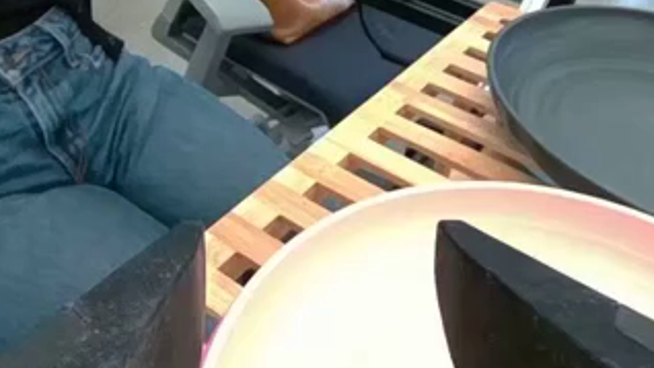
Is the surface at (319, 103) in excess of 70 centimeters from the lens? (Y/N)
Y
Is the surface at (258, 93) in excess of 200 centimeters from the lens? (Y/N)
N
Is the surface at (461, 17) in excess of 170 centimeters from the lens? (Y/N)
N
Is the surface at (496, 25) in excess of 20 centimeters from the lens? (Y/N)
Y
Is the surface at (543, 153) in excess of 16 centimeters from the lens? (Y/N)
Y
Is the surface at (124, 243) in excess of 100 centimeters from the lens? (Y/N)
N
